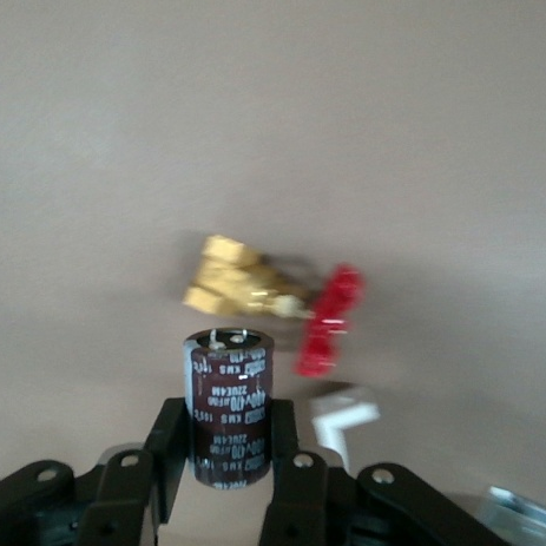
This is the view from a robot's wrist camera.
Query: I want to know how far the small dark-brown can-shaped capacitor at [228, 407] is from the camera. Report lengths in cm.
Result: Somewhere near 14.4 centimetres.
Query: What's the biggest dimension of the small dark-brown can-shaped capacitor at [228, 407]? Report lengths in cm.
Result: That's around 5.2 centimetres.
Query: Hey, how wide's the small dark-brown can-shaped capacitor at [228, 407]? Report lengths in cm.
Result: I'd say 2.7 centimetres.
